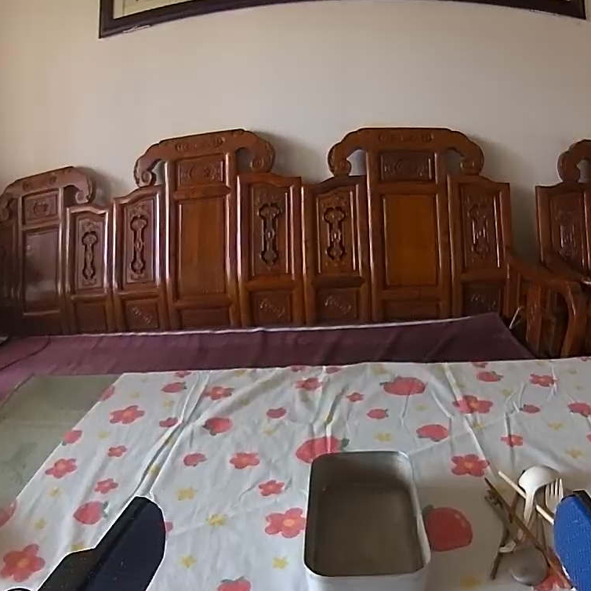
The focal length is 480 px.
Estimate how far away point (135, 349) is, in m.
1.423
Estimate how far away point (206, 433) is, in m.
0.748
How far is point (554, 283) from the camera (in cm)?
112.6
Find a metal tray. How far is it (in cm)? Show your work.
Location: (366, 546)
Endpoints: (306, 532), (424, 529)
Size in pixels = sqrt((424 - 306)^2 + (532 - 529)^2) = 118 px
Physical size ≈ 13.6 cm
Depth = focal length * physical size / size in pixels = 480 * 13.6 / 118 = 55.3 cm
